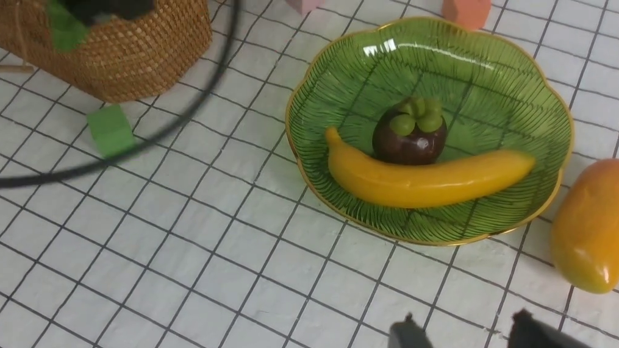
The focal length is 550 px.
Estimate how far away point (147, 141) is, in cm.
56.4
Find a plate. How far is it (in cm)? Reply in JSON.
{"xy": [420, 56], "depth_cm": 56.5}
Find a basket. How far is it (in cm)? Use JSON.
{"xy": [135, 55], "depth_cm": 53.1}
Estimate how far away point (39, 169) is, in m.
0.559
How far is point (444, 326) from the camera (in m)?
0.456
